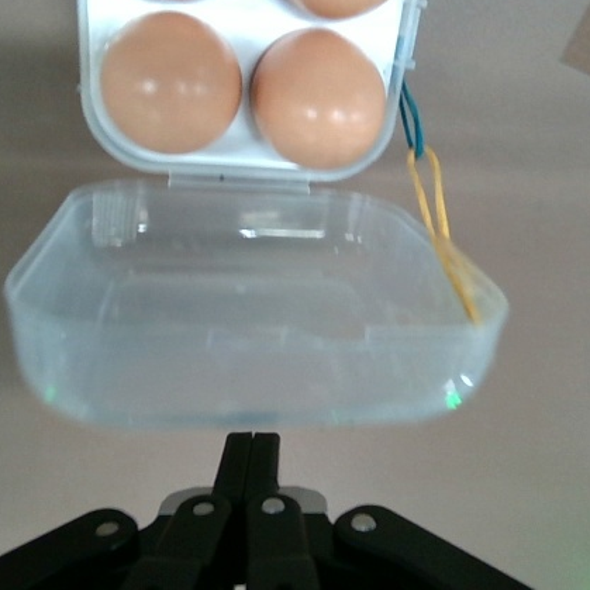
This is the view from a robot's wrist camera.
What's the actual width across one of the eggs? Tell me briefly.
Around 1.6 inches across.
